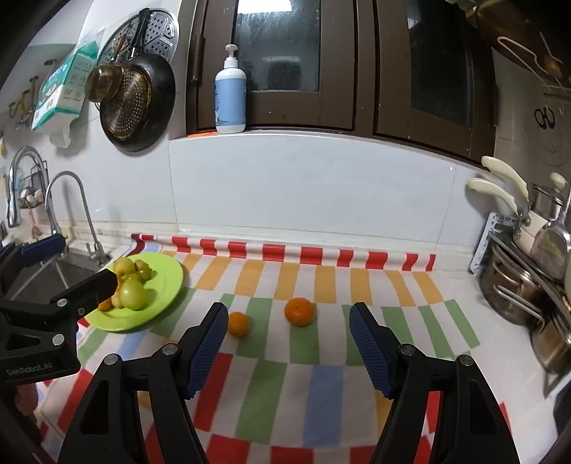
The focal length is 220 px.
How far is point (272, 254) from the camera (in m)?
0.440
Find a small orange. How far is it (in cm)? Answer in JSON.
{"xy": [298, 309], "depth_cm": 29.0}
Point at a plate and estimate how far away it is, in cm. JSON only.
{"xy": [165, 282], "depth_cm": 35.0}
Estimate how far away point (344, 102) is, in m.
0.364
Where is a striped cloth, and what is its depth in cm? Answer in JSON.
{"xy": [286, 393], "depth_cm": 20.8}
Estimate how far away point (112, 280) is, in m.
0.106
